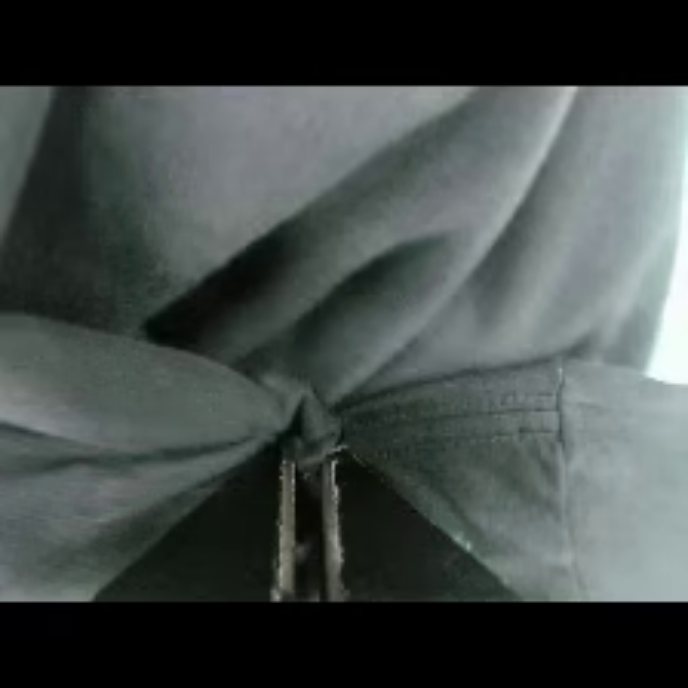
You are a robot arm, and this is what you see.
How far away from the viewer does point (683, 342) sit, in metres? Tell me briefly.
Seen from the camera, point (683, 342) lies at a depth of 0.206 m.

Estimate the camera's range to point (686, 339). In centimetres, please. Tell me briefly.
Point (686, 339) has a depth from the camera of 20.6 cm.

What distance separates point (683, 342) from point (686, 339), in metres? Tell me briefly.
A straight line from point (683, 342) to point (686, 339) would be 0.001 m long.

